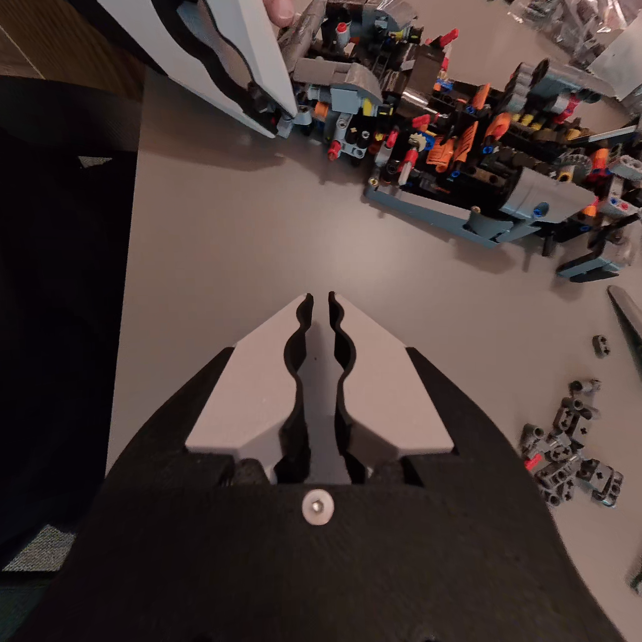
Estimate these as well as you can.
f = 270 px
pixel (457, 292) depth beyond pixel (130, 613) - 152 mm
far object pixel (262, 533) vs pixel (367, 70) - pixel (367, 70)
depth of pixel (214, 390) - 78 mm
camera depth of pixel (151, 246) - 171 mm
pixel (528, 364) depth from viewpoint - 186 mm
